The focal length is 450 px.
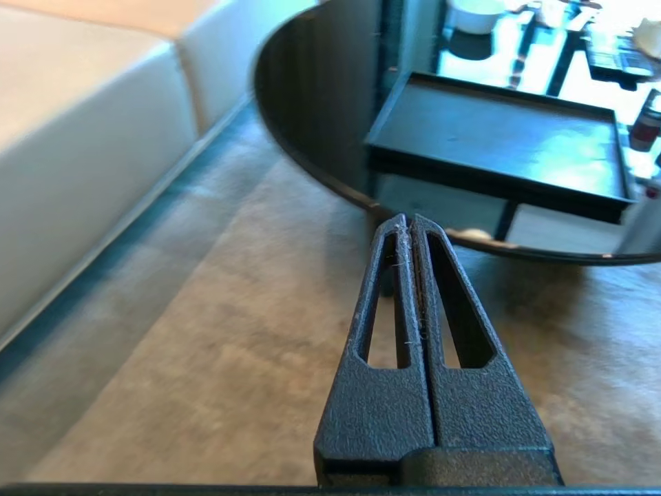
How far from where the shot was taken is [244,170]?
1.360 m

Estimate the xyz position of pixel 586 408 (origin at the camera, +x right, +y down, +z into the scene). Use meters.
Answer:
(0.497, 0.311, 0.819)

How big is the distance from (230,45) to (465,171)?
34.85 inches

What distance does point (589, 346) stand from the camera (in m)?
0.911

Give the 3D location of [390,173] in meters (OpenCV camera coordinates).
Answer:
(0.083, -0.101, 0.617)

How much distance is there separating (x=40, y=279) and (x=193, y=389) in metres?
0.335

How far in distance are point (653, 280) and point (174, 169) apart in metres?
1.215

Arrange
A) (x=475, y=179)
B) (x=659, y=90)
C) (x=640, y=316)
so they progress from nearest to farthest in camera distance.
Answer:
(x=475, y=179) → (x=659, y=90) → (x=640, y=316)

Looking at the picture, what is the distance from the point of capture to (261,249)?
113.5 cm

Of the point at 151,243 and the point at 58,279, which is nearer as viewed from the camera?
the point at 58,279

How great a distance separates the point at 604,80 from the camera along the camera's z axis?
81.6cm

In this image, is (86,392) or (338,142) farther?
(86,392)

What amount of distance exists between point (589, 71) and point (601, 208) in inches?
17.24

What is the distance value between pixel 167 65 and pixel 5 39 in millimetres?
293

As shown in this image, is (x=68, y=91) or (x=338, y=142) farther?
(x=68, y=91)

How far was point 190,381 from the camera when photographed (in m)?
0.898

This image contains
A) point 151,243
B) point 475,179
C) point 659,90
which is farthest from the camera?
point 151,243

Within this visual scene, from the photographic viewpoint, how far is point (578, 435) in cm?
78.3

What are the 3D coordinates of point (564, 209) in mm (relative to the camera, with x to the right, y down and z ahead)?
(306, -49, 562)

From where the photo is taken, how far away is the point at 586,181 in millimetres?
590

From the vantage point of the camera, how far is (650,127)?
2.306 ft

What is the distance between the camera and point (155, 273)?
109.5 centimetres

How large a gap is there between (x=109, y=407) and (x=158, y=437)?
0.392 feet
